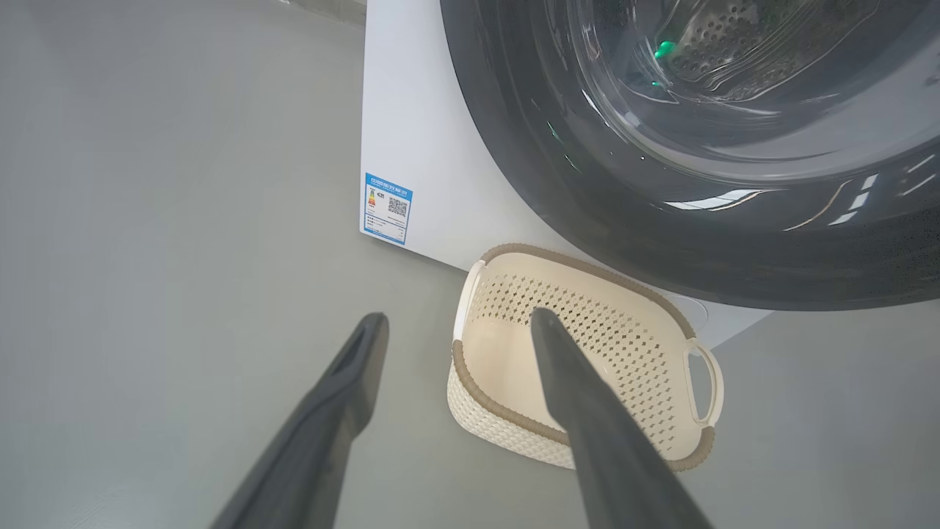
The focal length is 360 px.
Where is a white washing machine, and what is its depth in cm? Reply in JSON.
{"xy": [425, 146], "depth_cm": 39.1}
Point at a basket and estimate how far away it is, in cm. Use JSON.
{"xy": [631, 353], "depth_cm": 47.3}
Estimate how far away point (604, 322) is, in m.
0.475
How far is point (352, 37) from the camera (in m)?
0.982
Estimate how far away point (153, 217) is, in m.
0.465
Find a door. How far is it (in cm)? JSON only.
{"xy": [662, 221], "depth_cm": 33.5}
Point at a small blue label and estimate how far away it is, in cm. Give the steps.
Location: (386, 207)
Opposite edges: (363, 207), (409, 212)
Apparent span = √((409 − 363)² + (212 − 207)²) = 46 px
Physical span ≈ 6.4 cm
Depth = focal length × physical span / apparent span = 360 × 6.4 / 46 = 50.1 cm
